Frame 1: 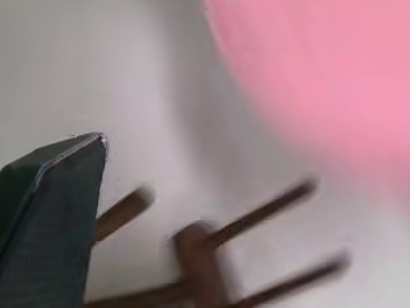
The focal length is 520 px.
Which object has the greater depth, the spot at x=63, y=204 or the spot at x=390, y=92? The spot at x=390, y=92 sits farther back.
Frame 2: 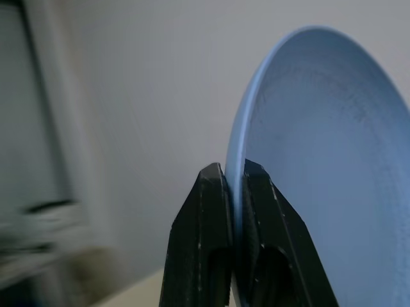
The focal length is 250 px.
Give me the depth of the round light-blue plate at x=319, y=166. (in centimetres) Maybe 14.8 cm.
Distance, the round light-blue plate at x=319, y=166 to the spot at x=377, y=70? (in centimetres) That's roughly 7.8 cm.
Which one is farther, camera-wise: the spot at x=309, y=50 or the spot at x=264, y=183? I'd go with the spot at x=309, y=50.
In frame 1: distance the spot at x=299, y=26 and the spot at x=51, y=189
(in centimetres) Straight line: 17.6 cm.
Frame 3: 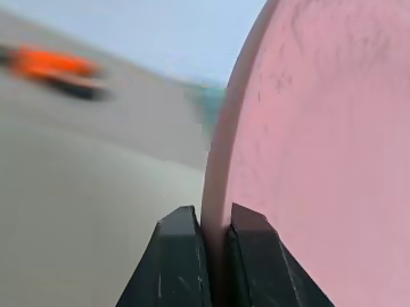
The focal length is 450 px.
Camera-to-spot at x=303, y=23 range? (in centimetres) Somewhere near 13.2 cm.
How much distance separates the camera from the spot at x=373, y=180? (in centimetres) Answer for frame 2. The spot at x=373, y=180 sits about 17.7 cm away.
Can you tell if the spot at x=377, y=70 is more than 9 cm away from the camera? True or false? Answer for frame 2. true
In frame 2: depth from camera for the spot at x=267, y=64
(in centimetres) I'd estimate 9.5 cm.
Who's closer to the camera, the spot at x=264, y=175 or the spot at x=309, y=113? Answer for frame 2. Pretty sure it's the spot at x=264, y=175.
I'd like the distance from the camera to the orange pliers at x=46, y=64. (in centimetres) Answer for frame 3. I'd estimate 48.3 cm.
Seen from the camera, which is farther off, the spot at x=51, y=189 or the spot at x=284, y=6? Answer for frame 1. Looks like the spot at x=284, y=6.
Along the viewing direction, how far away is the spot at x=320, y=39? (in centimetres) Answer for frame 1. Depth: 22.6 cm.
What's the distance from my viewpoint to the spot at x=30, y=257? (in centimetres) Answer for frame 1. Somewhere near 7.0 cm.
